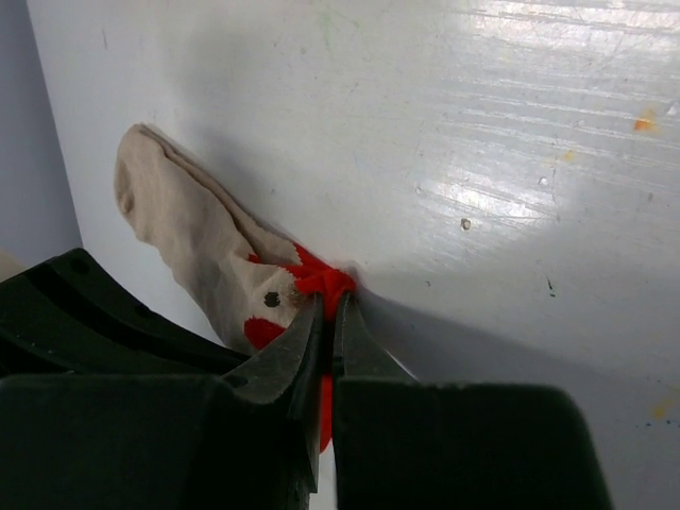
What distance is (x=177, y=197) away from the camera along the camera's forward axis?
0.200 metres

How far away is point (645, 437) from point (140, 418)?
0.101 meters

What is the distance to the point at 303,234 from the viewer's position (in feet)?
0.526

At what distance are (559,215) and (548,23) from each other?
0.038 metres

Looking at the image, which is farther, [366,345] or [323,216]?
[323,216]

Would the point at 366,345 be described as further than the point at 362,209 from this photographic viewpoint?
No

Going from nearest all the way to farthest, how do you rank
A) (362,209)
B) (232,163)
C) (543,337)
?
(543,337)
(362,209)
(232,163)

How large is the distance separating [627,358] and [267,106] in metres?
0.136

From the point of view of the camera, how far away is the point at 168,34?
199 millimetres

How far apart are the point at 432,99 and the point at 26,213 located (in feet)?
1.860

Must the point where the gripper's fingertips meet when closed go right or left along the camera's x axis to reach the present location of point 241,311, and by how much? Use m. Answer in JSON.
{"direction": "left", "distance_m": 0.039}

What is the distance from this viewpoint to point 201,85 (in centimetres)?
18.9

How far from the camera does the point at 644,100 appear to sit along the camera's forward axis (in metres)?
0.073

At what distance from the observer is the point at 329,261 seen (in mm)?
153

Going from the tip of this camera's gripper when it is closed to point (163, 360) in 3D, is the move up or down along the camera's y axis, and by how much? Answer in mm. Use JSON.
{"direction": "down", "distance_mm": 23}

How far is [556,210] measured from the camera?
8.9 cm

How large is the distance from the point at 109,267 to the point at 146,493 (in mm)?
472

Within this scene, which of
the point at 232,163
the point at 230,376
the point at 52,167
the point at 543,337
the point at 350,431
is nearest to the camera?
the point at 350,431

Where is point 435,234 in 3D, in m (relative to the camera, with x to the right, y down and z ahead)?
(0.024, -0.005, 0.115)

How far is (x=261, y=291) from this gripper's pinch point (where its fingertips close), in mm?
29

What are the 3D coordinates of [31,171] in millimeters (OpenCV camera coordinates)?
(-371, -95, 483)

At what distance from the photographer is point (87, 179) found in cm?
40.4

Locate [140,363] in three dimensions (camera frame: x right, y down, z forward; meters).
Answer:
(-0.078, 0.042, 0.156)

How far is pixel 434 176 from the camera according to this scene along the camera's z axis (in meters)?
0.110

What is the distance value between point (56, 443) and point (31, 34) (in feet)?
1.862

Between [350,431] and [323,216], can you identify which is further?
[323,216]

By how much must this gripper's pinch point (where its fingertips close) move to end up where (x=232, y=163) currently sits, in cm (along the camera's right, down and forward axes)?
(-4.7, -5.9, 3.7)
